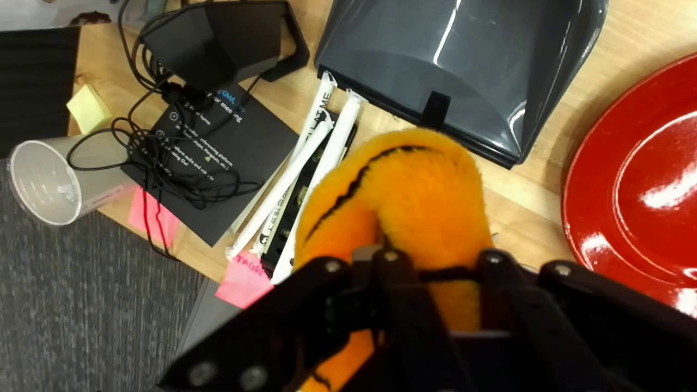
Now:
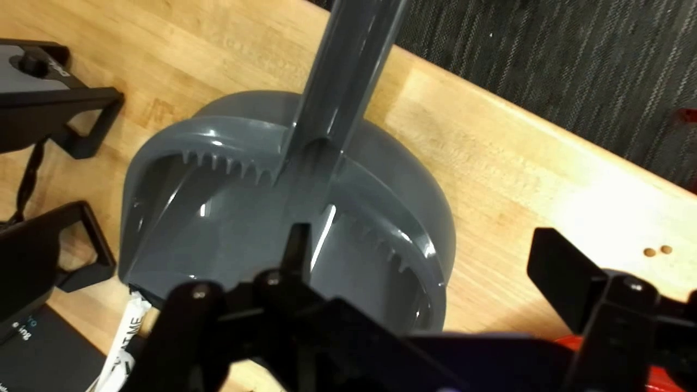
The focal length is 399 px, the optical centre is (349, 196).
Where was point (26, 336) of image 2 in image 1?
[238, 120]
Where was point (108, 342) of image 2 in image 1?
[300, 121]
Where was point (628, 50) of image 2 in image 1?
out of view
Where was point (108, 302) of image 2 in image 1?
[301, 88]
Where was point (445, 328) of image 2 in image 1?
[581, 76]
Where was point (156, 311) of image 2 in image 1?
[339, 93]
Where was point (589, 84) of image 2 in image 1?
out of view
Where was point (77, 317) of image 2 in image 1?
[274, 104]
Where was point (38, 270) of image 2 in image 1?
[273, 37]
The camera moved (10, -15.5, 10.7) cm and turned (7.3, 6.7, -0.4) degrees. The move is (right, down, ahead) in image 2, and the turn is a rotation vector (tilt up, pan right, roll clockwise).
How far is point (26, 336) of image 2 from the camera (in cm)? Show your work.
Same point in image 1: (238, 120)
Lens distortion: small
Without the rotation = (238, 120) rotated by (-7.3, -6.7, 0.4) degrees = (188, 169)
Shift in y = 169 − 336 = -167 px
Pixels from centre = 169 − 196 = -27 px
Depth = (focal length × move down − pixels from centre × move ahead) / shift = (399 × (-15.5) − (-27) × 10.7) / (-167) = (-6184.5 − (-288.9)) / (-167) = -5895.6 / (-167) = 35.3 cm
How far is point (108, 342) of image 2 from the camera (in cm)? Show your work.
Same point in image 1: (300, 121)
Lens distortion: small
Without the rotation = (300, 121) rotated by (-7.3, -6.7, 0.4) degrees = (253, 171)
Shift in y = 171 − 342 = -171 px
Pixels from centre = 171 − 196 = -25 px
Depth = (focal length × move down − pixels from centre × move ahead) / shift = (399 × (-15.5) − (-25) × 10.7) / (-171) = (-6184.5 − (-267.5)) / (-171) = -5917 / (-171) = 34.6 cm
